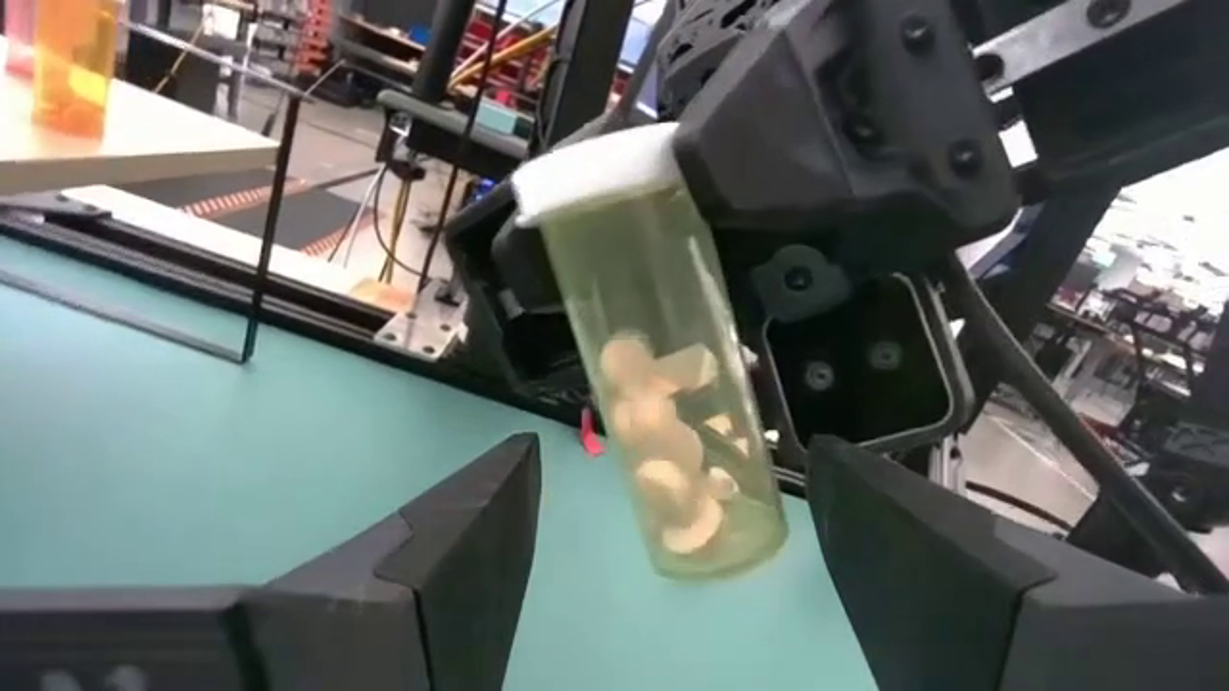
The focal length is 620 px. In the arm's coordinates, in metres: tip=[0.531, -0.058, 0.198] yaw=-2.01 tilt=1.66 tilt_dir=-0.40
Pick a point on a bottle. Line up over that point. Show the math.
Bottle: at (79, 89)
Spot straight below the gripper: (677, 459)
Gap right in the picture ≈ -0.242 m
Gap up in the picture ≈ 0.160 m
Picture right, in the arm's axes = (cos(yaw), sin(yaw)) = (cos(-2.01), sin(-2.01)) = (-0.425, -0.905)
Picture up, in the arm's axes = (-sin(yaw), cos(yaw)) = (0.905, -0.425)
Move = gap right × picture right + gap up × picture up = -0.242 × (-0.425, -0.905) + 0.160 × (0.905, -0.425) = (0.248, 0.151) m
New position = tip + move = (0.531, -0.058) + (0.248, 0.151) = (0.779, 0.093) m
Length of the move = √(0.248² + 0.151²) = 0.290 m
Lined up to begin with (within 0.02 m)? 0.290 ≥ 0.02, so no
